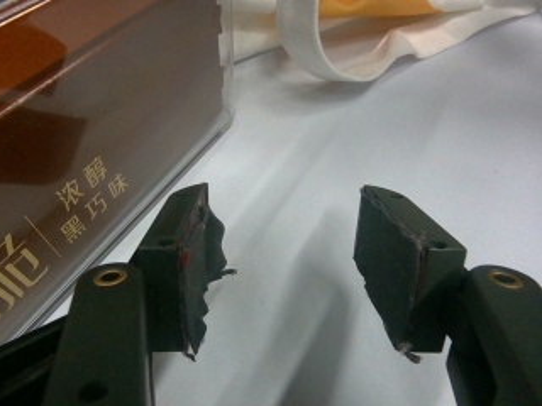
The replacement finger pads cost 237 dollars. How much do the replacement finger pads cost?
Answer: 237 dollars
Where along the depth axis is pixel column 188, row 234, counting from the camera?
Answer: 7.5cm
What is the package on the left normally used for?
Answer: It is normally used to hold and protect a product for sale, such as a chocolate-flavoured food.
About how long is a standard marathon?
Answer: A standard marathon is about 42.2 kilometres long.
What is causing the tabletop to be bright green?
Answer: It isn't green; it's white or pale grey.
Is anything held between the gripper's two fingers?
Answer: No, nothing
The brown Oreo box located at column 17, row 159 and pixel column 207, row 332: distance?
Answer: 6.8cm
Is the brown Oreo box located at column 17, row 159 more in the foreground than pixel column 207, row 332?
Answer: Yep
